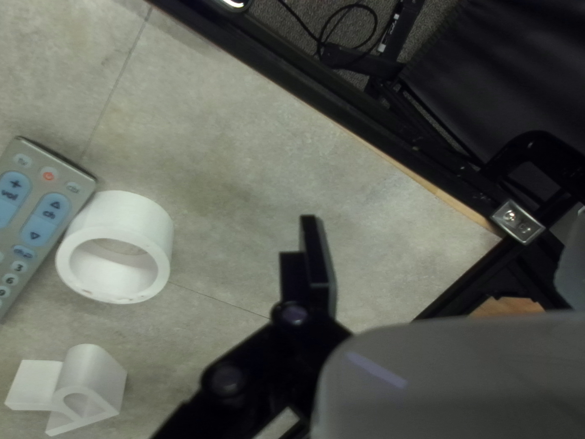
Distance of point (528, 290) from the lens in cm? Round it.
Answer:
33
Find which of point (194, 272) and point (162, 110) lies farther from the camera.
Answer:
point (194, 272)
Depth comparison between point (86, 328) and point (571, 91): which is farther?
Answer:
point (571, 91)
how far away is point (481, 127) from the camera in this shot
Use cm. Round it.
Answer:
91
Tell me the distance between point (528, 290) and point (86, 328). Use cm. Round it.
Answer:
34
From the camera, how far is point (391, 185) in cm? Round it.
Answer:
31
